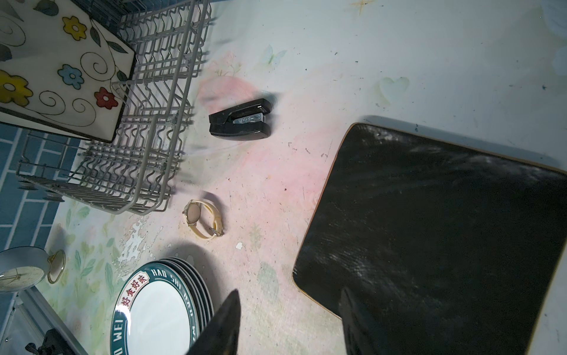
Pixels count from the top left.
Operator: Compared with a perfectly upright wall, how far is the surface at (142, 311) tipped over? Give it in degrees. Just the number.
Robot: 78
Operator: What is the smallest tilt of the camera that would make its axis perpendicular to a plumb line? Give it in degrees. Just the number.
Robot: 65
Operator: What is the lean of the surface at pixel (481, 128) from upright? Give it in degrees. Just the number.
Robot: 90
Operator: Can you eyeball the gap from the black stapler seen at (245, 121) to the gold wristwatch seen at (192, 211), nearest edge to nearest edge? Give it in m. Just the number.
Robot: 0.10
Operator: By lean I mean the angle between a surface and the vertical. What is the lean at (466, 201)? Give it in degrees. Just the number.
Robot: 86
